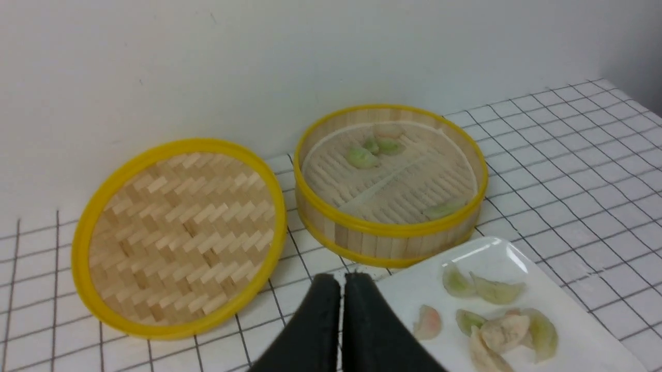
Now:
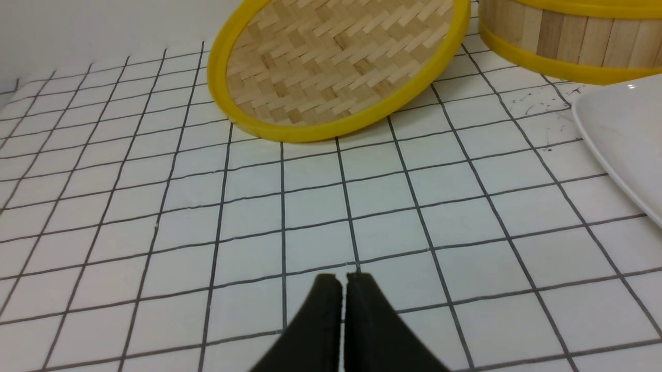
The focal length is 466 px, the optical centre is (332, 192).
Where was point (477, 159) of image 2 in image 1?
hidden
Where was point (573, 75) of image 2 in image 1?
[359, 259]
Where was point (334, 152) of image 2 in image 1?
[193, 347]
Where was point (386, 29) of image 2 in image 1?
[226, 221]
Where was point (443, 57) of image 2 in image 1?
[270, 266]
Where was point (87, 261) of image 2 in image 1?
out of view
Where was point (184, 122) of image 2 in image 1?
[54, 320]
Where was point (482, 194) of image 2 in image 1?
out of view
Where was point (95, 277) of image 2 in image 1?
out of view
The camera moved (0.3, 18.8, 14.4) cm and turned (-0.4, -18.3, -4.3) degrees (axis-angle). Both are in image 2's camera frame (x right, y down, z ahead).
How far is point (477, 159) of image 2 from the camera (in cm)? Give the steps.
In image 1: hidden, so can't triangulate
Depth by eye ≈ 34.6 cm
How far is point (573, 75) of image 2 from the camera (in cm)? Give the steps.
In image 1: (359, 259)
Lens distortion: small
Without the rotation = (359, 259) rotated by (0.4, 18.3, 4.3) degrees = (511, 268)
Parallax in y = 268 - 75 = 193 px
Pixels from centre = 268 - 192 = 76 px
Depth = (focal length × move down - pixels from centre × move ahead) / parallax = (466 × 18.8 - 76 × 14.4) / 193 = (8760.8 - 1094.4) / 193 = 7666.4 / 193 = 39.7 cm
